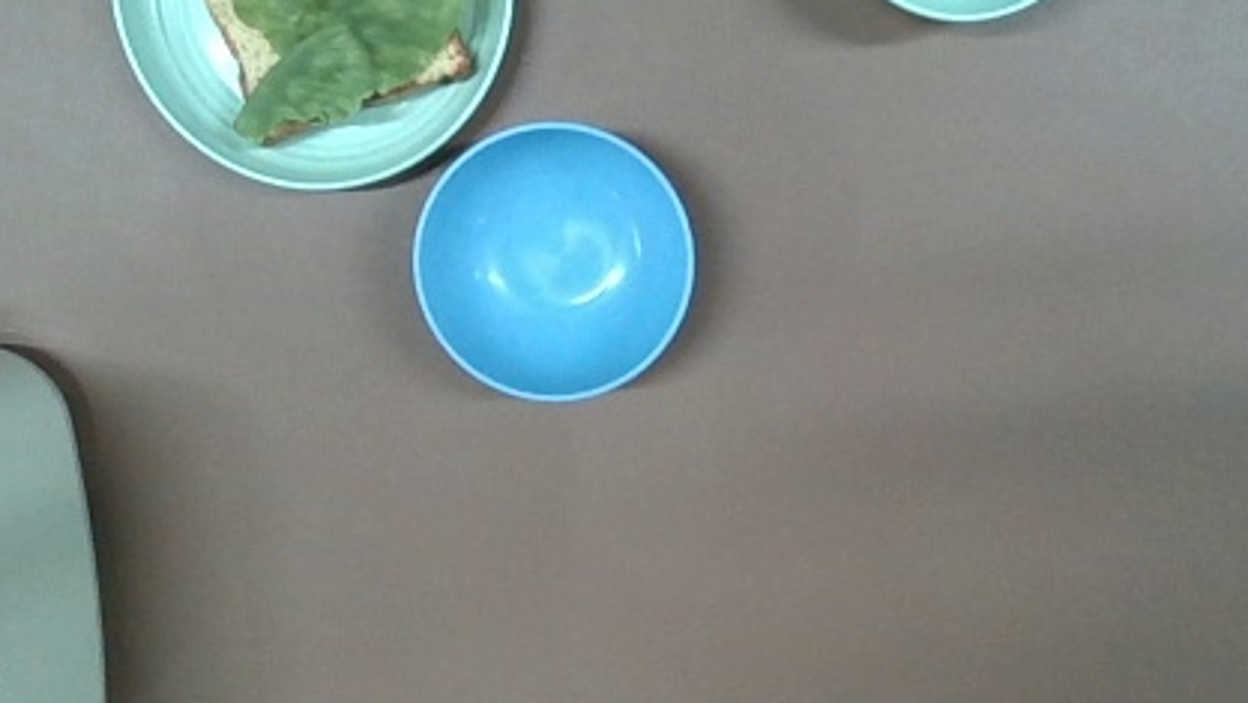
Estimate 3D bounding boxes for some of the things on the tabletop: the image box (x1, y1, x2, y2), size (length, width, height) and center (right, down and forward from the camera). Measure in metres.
blue bowl: [413, 120, 694, 401]; [0.133, 0.132, 0.044]; [-0.034, -0.046, 0.590] m

